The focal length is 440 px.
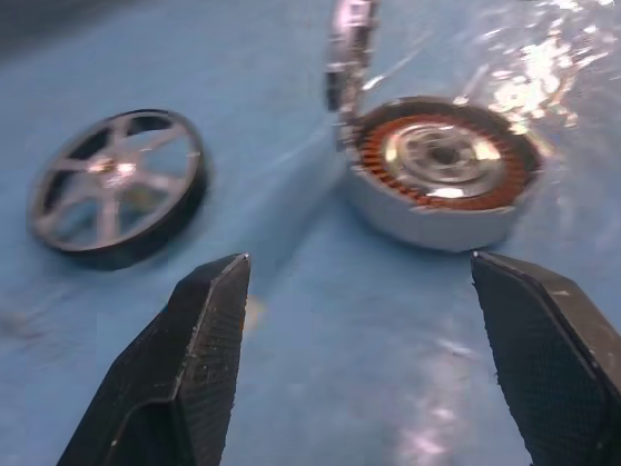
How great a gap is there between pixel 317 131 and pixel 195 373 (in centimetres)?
22.3

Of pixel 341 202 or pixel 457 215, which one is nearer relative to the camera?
pixel 457 215

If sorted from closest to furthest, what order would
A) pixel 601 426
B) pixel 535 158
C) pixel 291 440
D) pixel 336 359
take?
pixel 601 426, pixel 291 440, pixel 336 359, pixel 535 158

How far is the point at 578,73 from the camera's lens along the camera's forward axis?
12.93 inches

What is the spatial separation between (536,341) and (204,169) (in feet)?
0.555

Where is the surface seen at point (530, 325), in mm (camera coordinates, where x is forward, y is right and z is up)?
(78, 39, -17)

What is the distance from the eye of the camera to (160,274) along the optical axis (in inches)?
7.68

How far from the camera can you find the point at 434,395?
0.517 ft

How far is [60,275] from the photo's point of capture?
19.4cm

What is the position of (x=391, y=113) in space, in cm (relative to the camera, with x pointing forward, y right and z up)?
(23.2, 4.3, 6.3)

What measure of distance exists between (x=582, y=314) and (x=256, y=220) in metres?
0.164

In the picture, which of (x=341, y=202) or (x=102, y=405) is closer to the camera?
(x=102, y=405)

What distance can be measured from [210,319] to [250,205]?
152 millimetres

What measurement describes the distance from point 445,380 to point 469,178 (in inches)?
3.61

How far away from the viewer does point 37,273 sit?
195mm

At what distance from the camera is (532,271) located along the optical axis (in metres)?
0.084

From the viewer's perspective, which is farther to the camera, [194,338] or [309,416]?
[309,416]

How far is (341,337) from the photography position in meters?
0.173

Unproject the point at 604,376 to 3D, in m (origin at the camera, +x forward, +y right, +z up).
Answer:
(0.062, 0.042, -0.020)

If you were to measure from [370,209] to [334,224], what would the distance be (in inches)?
1.04

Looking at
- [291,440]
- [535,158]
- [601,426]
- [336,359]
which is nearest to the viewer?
[601,426]

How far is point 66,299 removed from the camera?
0.185 meters

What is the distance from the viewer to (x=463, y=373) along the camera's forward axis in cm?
16.3
